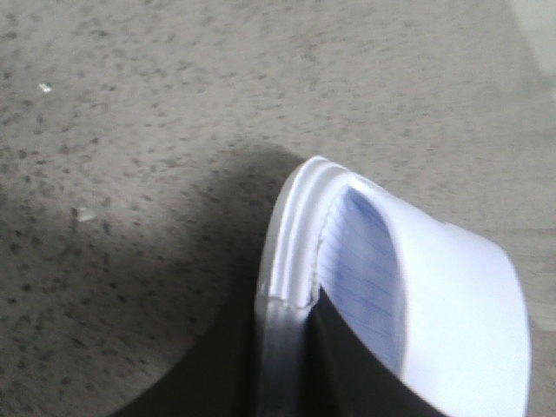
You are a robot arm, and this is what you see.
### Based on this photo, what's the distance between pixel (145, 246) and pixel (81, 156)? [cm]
3.3

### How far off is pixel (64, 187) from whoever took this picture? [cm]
11.9

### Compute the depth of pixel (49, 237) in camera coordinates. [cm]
11.6

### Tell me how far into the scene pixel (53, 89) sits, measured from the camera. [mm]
119

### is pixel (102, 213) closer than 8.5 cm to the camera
No.

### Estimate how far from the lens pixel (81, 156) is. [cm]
12.3

